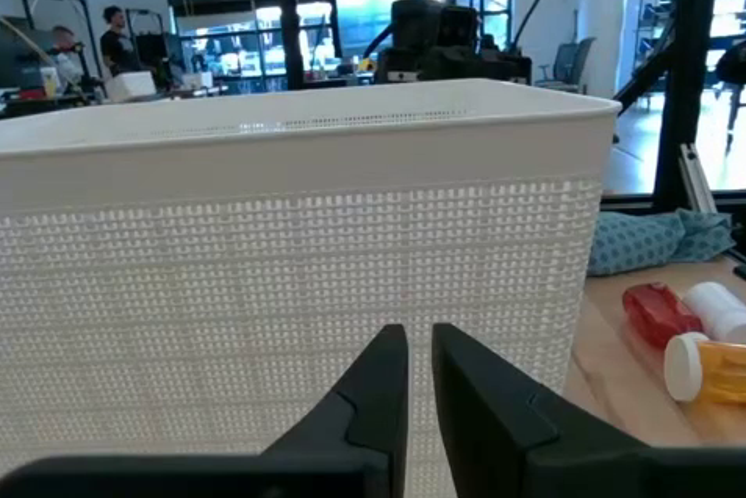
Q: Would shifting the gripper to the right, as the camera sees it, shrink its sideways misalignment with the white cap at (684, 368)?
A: yes
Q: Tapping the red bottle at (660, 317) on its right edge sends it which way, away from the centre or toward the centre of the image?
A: toward the centre
